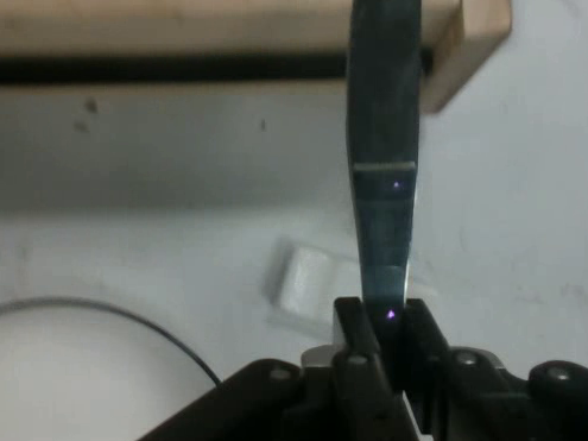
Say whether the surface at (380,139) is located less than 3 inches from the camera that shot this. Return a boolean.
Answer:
false
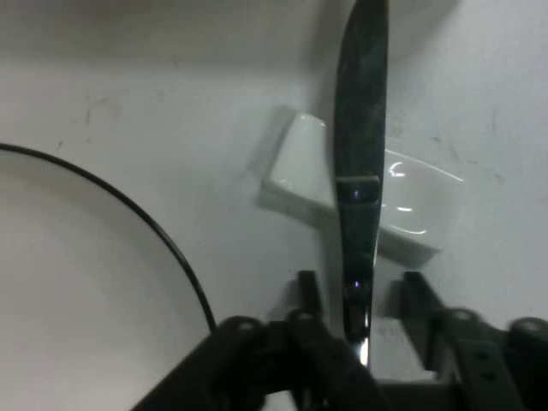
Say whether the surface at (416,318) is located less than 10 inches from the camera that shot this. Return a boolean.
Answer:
true
